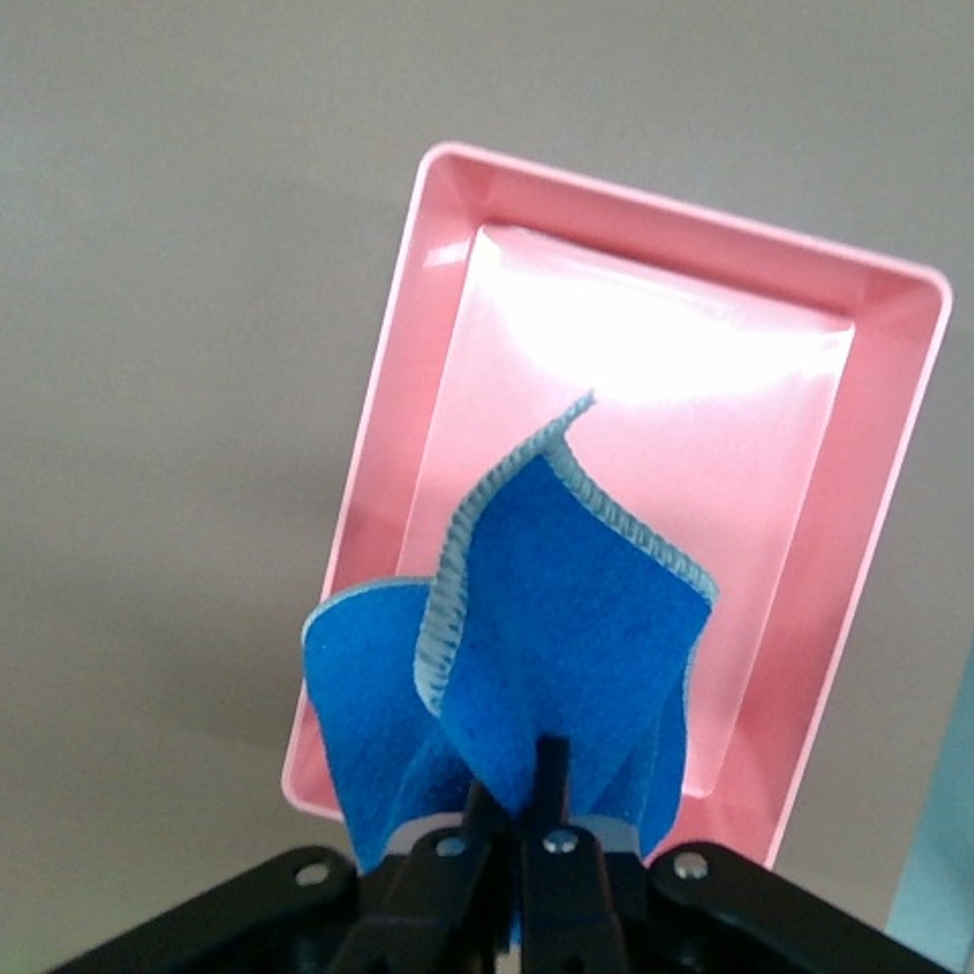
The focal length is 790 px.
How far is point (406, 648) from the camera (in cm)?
17.0
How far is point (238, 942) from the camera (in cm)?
9.5
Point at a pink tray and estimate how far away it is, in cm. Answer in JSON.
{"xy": [757, 356], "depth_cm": 44.1}
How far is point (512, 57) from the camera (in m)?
0.426
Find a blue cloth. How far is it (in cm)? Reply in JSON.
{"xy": [559, 617], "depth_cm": 14.5}
